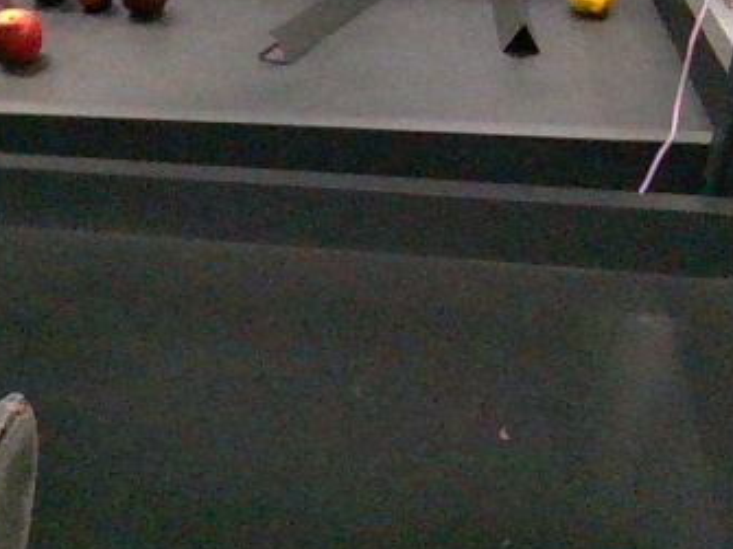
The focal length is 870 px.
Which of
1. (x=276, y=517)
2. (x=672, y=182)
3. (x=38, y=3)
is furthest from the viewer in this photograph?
(x=38, y=3)

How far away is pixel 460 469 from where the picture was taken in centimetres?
62.7

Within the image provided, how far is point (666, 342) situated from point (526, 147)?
251mm

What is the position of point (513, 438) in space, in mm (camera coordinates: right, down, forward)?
(107, 120, 652)

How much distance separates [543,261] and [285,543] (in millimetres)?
383

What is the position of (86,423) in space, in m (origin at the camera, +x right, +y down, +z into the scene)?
(-0.212, 0.112, 0.652)

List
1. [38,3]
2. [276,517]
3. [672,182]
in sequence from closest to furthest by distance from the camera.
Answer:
1. [276,517]
2. [672,182]
3. [38,3]

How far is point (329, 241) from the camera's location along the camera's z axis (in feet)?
2.756

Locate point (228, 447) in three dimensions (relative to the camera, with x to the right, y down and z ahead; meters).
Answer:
(-0.101, 0.126, 0.638)

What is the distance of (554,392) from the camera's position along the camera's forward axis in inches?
27.21

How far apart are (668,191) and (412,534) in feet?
1.597

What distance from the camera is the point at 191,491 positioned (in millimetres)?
604

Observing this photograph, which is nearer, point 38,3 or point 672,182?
point 672,182

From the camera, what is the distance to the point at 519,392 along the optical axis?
2.265 ft

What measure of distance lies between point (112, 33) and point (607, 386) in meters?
0.961

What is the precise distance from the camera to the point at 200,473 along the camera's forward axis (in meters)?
0.617

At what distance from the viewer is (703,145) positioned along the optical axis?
2.832ft

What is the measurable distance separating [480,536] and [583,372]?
0.615 ft

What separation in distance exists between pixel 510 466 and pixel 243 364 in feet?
0.744

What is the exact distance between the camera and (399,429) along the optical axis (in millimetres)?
657

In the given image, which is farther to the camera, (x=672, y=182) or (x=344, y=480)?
(x=672, y=182)

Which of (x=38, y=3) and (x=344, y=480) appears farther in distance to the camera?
(x=38, y=3)

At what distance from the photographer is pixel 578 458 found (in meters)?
0.638
